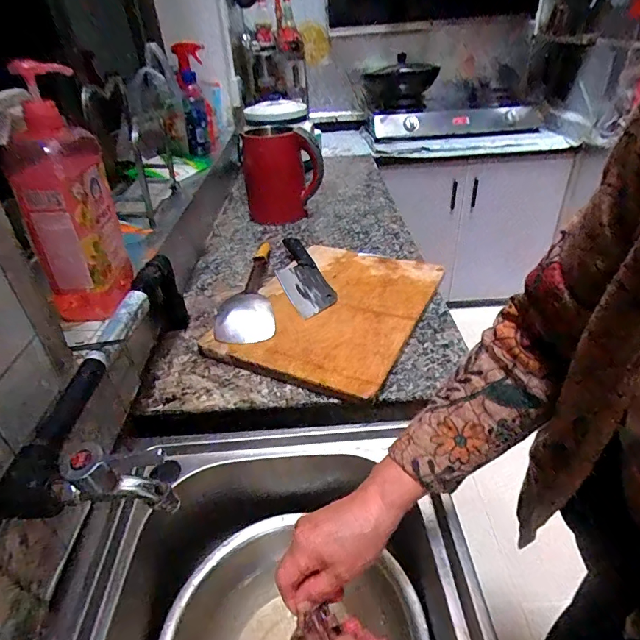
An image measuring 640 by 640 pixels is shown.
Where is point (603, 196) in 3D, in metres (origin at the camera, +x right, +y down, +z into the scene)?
(0.178, -0.078, 0.268)

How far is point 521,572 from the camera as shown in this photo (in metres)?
1.04

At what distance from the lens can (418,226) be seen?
5.466 feet

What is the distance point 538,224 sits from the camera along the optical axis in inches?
68.19

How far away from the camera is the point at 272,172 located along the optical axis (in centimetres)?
110.9

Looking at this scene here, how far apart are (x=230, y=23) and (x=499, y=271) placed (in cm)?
135.7

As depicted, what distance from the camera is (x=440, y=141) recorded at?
1.63 metres

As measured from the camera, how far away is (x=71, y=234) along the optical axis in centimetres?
47.7

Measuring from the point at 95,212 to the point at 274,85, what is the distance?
153.0 centimetres

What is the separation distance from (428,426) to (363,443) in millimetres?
171

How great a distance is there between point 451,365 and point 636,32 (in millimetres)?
1417

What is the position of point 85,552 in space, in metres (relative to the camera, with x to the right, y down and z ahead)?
(-0.234, 0.232, 0.426)

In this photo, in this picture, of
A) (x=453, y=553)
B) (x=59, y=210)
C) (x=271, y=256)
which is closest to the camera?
(x=453, y=553)

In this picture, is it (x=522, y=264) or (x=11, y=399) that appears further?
(x=522, y=264)

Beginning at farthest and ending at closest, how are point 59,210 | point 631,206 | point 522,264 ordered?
point 522,264, point 59,210, point 631,206

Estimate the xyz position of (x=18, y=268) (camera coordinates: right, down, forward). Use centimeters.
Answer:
(-26.8, -4.5, 38.0)

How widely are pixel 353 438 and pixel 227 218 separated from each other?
2.522 feet

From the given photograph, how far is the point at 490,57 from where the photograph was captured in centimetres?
184.1

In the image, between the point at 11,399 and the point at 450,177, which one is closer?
the point at 11,399

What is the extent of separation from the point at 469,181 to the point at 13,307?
161.7 centimetres

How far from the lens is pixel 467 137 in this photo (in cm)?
164.5

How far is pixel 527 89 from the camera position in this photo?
1809 mm

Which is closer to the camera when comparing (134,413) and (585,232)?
(585,232)
